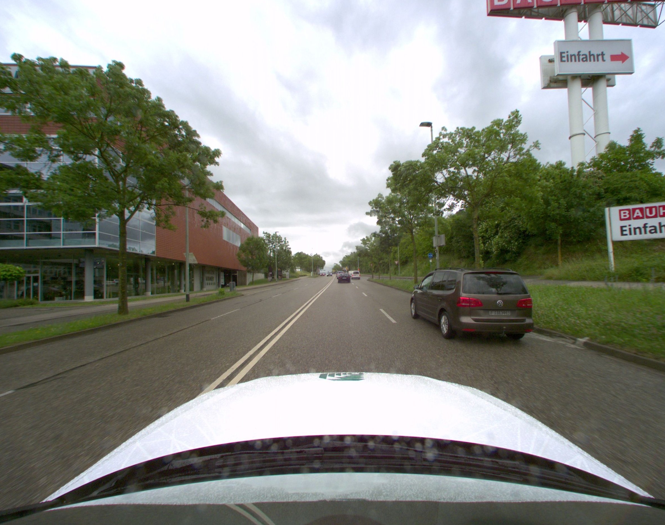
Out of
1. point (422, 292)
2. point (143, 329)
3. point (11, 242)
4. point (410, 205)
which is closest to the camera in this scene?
point (422, 292)

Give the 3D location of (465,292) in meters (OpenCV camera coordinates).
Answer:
(2.69, 0.61, 5.41)

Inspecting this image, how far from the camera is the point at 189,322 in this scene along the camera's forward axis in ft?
31.7

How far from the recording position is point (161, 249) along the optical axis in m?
29.4

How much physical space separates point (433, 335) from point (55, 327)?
1132 centimetres

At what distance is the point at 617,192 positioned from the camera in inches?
783

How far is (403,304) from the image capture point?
12348 mm

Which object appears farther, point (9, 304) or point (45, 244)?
point (45, 244)

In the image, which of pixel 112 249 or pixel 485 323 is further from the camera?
pixel 112 249

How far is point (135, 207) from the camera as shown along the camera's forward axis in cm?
1248

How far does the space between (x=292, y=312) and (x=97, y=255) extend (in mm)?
25146

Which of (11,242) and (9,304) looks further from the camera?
(11,242)

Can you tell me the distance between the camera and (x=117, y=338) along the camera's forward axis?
24.9ft

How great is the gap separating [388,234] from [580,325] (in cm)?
2575

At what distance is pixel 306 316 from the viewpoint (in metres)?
9.26

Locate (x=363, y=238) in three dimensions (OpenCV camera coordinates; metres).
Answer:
(5.62, -4.25, 49.11)

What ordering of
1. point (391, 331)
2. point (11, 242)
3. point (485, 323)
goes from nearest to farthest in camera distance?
1. point (485, 323)
2. point (391, 331)
3. point (11, 242)

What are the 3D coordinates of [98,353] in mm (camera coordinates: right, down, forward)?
(-5186, 1994, 6078)

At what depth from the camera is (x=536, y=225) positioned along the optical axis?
65.8 ft

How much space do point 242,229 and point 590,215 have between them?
60.2 m

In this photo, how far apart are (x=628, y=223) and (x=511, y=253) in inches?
536

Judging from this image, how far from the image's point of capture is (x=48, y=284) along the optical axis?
28994mm

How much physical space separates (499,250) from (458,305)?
23706 mm
